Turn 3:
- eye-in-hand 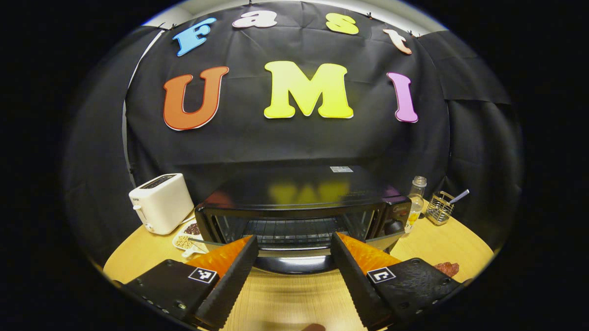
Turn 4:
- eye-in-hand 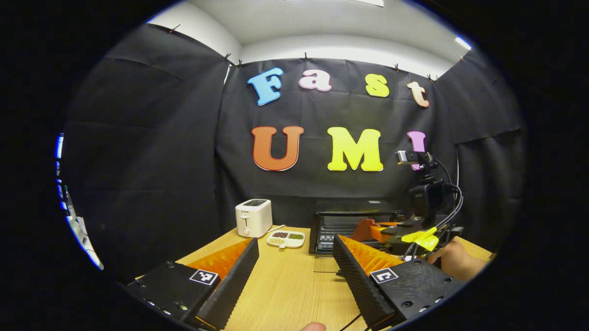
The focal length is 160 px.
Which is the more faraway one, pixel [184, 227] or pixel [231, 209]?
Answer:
pixel [231, 209]
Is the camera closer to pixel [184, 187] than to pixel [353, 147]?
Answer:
yes
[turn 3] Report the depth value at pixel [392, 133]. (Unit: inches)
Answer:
20.8 inches
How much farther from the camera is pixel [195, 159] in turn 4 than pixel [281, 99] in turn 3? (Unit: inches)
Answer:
8.1 inches
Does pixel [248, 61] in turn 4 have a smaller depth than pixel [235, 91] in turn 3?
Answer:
no
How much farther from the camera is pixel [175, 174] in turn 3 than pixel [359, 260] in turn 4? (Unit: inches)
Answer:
13.2 inches
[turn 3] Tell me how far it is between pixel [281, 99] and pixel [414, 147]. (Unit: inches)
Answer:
23.6 inches
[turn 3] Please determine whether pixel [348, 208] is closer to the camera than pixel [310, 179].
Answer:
yes
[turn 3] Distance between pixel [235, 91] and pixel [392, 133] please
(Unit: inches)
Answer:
24.2 inches
